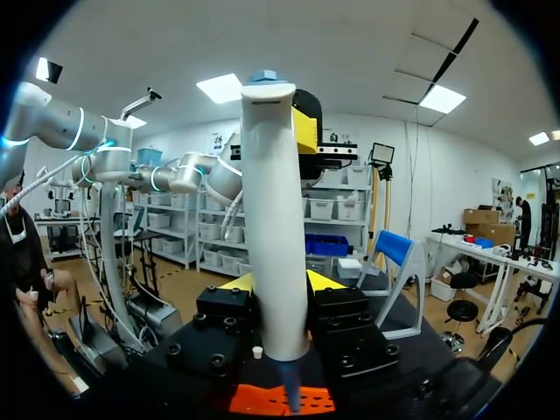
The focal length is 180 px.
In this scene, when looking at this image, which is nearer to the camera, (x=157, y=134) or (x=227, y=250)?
(x=227, y=250)

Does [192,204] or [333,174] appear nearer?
[333,174]

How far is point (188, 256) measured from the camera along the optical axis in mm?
2572

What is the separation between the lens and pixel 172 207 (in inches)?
101.19

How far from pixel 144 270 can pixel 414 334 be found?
6.921 ft

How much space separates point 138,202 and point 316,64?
12.876 ft

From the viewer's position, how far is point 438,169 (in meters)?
2.284

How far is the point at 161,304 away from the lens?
3.112ft

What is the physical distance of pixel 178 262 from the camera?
2695 mm

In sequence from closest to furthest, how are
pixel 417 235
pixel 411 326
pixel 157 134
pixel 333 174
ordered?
pixel 411 326 → pixel 333 174 → pixel 417 235 → pixel 157 134

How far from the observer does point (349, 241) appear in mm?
2566

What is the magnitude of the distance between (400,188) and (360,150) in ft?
2.847

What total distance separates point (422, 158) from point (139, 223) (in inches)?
153.26

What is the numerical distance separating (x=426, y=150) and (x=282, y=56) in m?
2.661

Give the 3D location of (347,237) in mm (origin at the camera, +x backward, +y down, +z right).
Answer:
(-2578, 484, 939)

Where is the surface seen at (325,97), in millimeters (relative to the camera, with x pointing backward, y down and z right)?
(-2261, -1520, 596)

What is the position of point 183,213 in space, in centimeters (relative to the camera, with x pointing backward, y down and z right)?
(-313.3, 15.9, -190.7)

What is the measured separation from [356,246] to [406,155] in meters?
1.668

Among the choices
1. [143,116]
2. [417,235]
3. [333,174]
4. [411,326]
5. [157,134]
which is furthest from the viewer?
[157,134]

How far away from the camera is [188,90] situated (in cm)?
203.5

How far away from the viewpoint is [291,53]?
143.9 centimetres

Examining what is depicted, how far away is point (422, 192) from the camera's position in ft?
7.716
